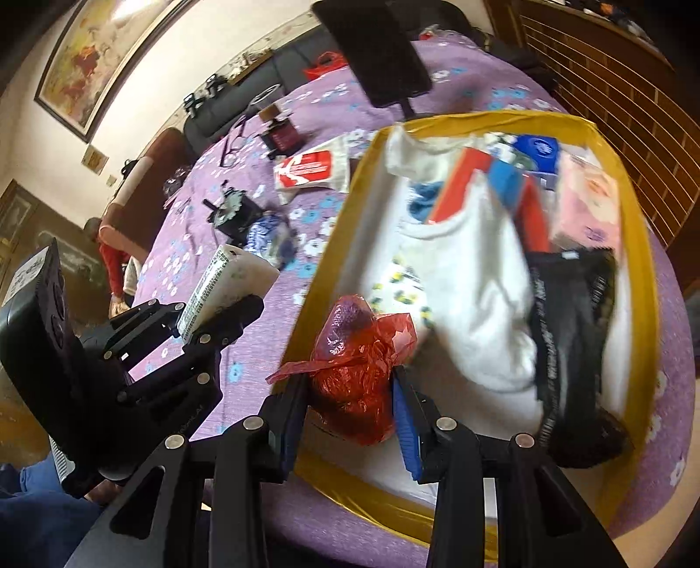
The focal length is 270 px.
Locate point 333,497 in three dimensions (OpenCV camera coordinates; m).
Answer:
(-0.007, 0.114, 0.126)

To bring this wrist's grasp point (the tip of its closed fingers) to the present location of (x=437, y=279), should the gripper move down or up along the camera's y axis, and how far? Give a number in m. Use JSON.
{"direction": "up", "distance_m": 0.049}

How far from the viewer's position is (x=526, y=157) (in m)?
0.155

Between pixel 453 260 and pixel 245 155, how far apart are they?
543 millimetres

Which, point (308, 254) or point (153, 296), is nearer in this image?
point (308, 254)

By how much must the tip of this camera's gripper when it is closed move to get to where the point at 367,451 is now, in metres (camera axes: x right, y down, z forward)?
(0.014, 0.067, 0.035)

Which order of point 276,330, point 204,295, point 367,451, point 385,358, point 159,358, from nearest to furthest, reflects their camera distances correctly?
point 385,358 → point 204,295 → point 367,451 → point 276,330 → point 159,358

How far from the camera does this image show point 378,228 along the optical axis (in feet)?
0.772

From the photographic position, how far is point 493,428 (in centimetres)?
13.1

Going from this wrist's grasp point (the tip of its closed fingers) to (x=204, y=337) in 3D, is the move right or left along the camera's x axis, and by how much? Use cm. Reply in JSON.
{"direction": "left", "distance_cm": 8.1}

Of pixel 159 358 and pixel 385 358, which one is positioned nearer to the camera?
pixel 385 358

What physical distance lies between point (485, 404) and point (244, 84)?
172.7 centimetres

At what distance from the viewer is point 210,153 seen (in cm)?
68.1

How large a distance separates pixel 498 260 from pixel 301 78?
4.949 ft

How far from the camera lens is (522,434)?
66mm

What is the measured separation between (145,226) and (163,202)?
218 mm

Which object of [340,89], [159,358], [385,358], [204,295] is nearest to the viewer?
[385,358]

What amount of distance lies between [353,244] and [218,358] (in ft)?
0.464

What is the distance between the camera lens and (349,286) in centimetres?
22.0

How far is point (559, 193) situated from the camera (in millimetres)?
126

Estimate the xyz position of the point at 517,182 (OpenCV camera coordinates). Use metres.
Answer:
(0.110, -0.076, 0.134)

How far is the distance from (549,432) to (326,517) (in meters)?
0.164

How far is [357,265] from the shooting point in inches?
8.86

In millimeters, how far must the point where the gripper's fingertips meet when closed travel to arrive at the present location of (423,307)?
65

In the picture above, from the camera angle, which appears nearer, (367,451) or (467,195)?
(467,195)

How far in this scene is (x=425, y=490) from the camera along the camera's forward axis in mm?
133

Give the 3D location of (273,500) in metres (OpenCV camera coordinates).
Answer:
(-0.062, 0.170, 0.178)
